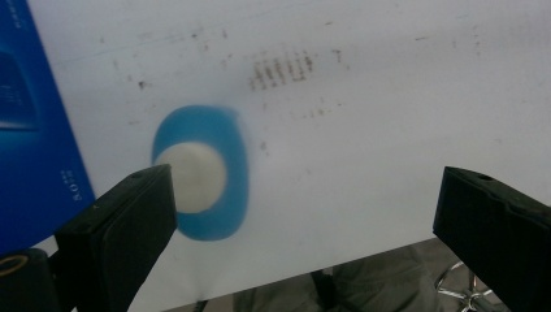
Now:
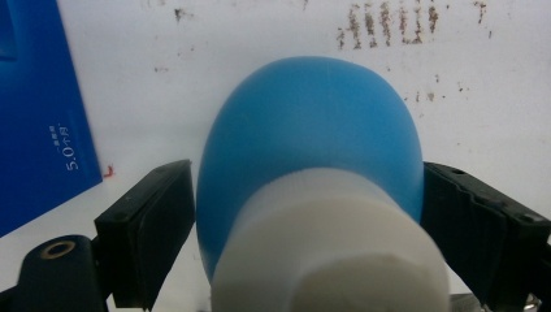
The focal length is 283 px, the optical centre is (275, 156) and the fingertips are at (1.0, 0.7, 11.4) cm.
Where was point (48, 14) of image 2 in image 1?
[53, 98]
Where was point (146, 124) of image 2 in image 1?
[127, 161]
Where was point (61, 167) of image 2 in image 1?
[70, 197]
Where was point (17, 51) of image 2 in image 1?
[37, 124]
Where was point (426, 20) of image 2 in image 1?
[305, 65]
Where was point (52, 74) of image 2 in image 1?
[58, 136]
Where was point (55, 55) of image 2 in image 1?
[59, 123]
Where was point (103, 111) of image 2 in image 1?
[95, 156]
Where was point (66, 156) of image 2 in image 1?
[73, 191]
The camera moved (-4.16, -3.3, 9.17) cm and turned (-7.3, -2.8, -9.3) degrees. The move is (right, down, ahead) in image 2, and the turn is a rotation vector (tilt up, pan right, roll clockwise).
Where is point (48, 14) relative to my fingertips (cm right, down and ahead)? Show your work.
In image 1: (53, 98)
Lens distortion: small
With the camera's turn undone = (53, 98) rotated by (7.3, 2.8, 9.3) degrees = (81, 27)
Disparity in x = 81 - 48 = 33 px
Pixels from centre = 81 - 275 = -194 px
Depth = (focal length * move right - pixels from centre * move ahead) / disparity = (283 * (-4.16) - (-194) * 9.17) / 33 = (-1177.28 - (-1778.98)) / 33 = 601.7 / 33 = 18.2 cm
Right of the camera = (x - centre x) * depth / focal length = (48 - 275) * 18.2 / 283 = -14.6 cm
Down from the camera = (y - centre y) * depth / focal length = (14 - 156) * 18.2 / 283 = -9.1 cm
From the fingertips = (right, down, depth) - fingertips = (-14.6, -9.1, 18.2) - (1.0, 0.7, 11.4) = (-15.6, -9.8, 6.8) cm
Would the fingertips close on that exact spot? no
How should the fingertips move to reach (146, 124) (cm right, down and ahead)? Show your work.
In image 1: (127, 161)
Lens distortion: small
With the camera's turn undone = (127, 161) rotated by (7.3, 2.8, 9.3) degrees = (147, 103)
Disparity in y = 103 - 124 = -21 px
Pixels from centre = 103 - 156 = -53 px
Depth = (focal length * move down - pixels from centre * move ahead) / disparity = (283 * (-3.3) - (-53) * 9.17) / (-21) = (-933.9 - (-486.01)) / (-21) = -447.89 / (-21) = 21.3 cm
Right of the camera = (x - centre x) * depth / focal length = (146 - 275) * 21.3 / 283 = -9.7 cm
Down from the camera = (y - centre y) * depth / focal length = (124 - 156) * 21.3 / 283 = -2.4 cm
From the fingertips = (right, down, depth) - fingertips = (-9.7, -2.4, 21.3) - (1.0, 0.7, 11.4) = (-10.7, -3.1, 9.9) cm
Would the fingertips close on that exact spot? no
